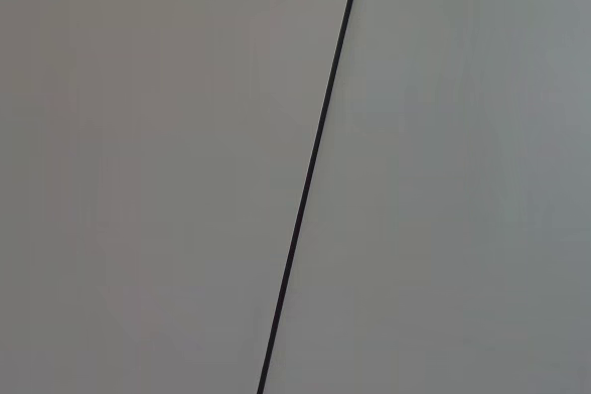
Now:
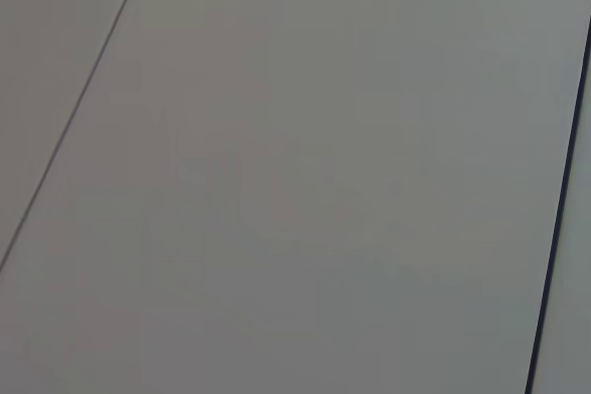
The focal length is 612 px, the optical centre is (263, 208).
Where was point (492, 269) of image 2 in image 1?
[266, 152]
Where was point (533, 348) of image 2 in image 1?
[296, 222]
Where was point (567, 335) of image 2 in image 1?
[325, 210]
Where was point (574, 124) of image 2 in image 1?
[345, 18]
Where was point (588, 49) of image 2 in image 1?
out of view
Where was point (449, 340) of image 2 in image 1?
[223, 217]
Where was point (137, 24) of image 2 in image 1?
out of view
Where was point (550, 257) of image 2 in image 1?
[316, 141]
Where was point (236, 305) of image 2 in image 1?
[6, 187]
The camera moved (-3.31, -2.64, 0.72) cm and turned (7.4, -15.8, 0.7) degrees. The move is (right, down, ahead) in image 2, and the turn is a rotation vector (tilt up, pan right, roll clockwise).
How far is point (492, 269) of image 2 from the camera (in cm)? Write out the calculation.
Same point in image 1: (266, 152)
Lens distortion: small
Corrected for the turn = (266, 152) rotated by (-7.4, 15.8, -0.7) degrees = (439, 230)
Parallax in x = 439 - 492 = -53 px
Pixels from centre = 439 - 263 = 176 px
Depth = (focal length * move right - pixels from centre * move ahead) / parallax = (612 * (-3.31) - 176 * 0.72) / (-53) = (-2025.72 - 126.72) / (-53) = -2152.44 / (-53) = 40.6 cm
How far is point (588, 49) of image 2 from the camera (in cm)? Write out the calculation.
Same point in image 1: out of view, so can't triangulate
Depth ≈ 46.4 cm
